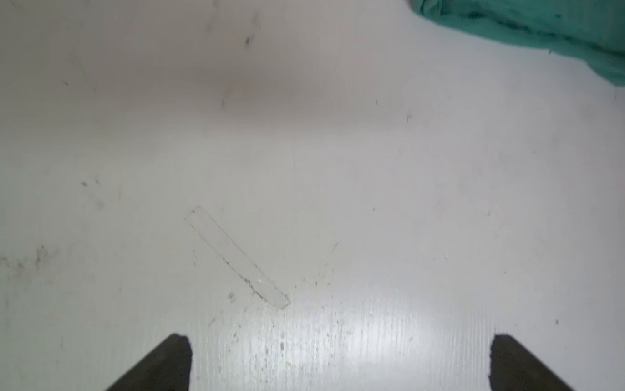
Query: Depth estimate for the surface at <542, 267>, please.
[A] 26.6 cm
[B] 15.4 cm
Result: [A]
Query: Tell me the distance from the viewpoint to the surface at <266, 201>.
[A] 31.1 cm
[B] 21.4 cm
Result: [B]
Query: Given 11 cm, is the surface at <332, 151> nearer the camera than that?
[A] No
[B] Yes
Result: [A]
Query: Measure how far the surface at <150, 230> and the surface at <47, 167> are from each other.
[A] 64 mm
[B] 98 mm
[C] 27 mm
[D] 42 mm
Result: [A]
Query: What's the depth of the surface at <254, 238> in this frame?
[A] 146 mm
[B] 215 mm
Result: [B]
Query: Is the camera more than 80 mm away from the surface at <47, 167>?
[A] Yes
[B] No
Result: [A]
